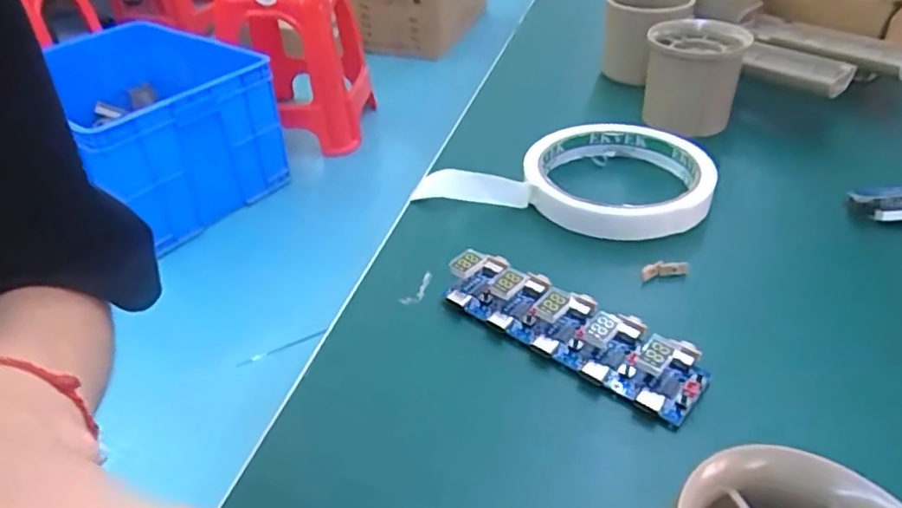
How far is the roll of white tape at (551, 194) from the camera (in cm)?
33.8
